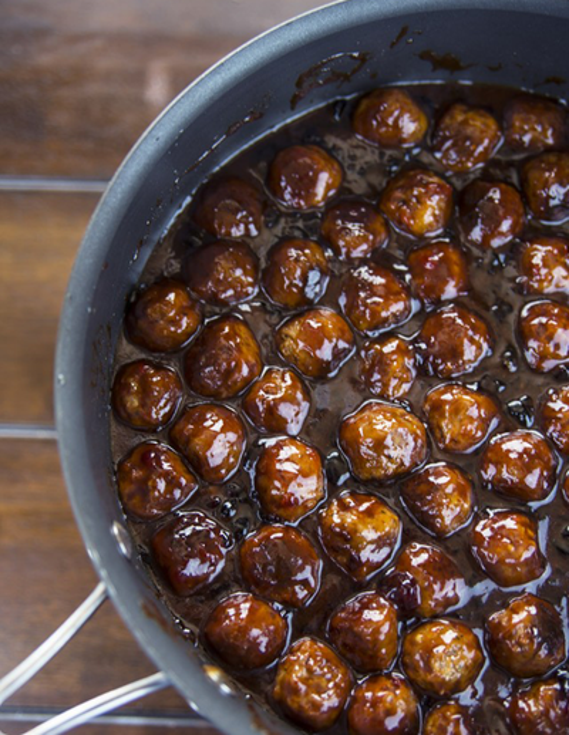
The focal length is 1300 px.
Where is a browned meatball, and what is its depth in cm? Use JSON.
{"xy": [312, 684], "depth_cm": 43.8}
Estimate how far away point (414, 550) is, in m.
0.454
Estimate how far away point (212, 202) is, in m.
0.483
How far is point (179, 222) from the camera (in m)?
0.489
